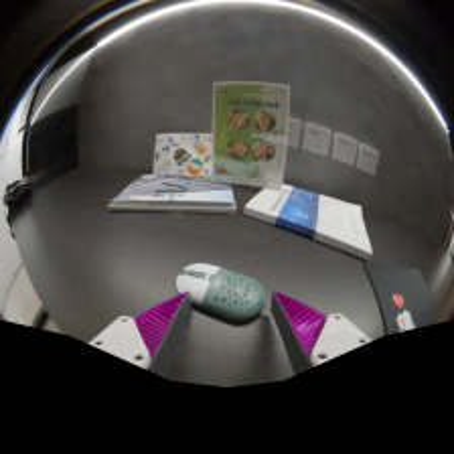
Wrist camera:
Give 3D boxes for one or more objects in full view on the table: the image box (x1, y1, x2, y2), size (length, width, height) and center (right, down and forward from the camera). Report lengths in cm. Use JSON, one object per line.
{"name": "green and white mouse", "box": [176, 263, 266, 322], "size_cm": [9.7, 4.2, 4.0], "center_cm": [-0.8, 7.5, 18.4]}

